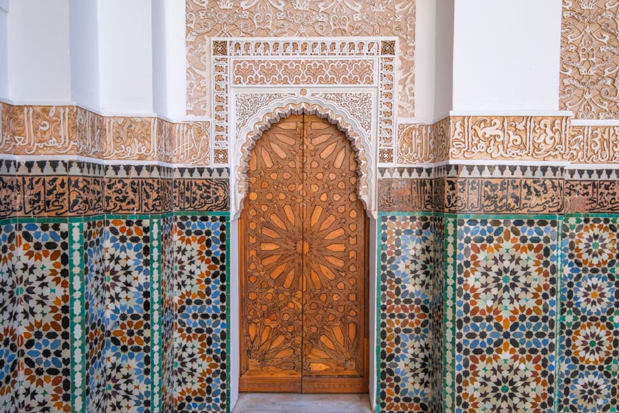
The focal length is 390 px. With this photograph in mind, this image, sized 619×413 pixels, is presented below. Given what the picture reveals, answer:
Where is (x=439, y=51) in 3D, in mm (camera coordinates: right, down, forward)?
(687, -818, 2059)

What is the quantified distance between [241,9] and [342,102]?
0.76 metres

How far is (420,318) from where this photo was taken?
84.1 inches

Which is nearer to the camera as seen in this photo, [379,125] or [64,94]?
[64,94]

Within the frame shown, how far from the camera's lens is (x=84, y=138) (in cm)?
179

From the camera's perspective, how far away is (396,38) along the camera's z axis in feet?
7.00

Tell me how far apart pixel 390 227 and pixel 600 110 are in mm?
1258

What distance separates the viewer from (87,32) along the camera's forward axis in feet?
6.09

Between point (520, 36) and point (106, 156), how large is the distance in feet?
6.91

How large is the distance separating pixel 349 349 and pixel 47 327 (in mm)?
1576

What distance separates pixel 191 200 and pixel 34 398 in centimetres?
113

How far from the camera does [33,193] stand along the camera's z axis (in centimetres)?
170

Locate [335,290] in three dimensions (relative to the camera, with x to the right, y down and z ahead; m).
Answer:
(0.16, 0.50, 2.34)

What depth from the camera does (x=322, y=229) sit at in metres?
2.33

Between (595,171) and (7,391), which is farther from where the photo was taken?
(595,171)

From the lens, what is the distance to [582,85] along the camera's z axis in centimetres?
205

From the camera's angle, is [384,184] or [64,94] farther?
[384,184]

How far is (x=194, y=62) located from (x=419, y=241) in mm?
1599

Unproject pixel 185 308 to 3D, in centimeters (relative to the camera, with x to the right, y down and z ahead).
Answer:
(-69, 57, 217)

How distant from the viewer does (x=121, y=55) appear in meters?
1.95

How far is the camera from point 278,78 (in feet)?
7.09
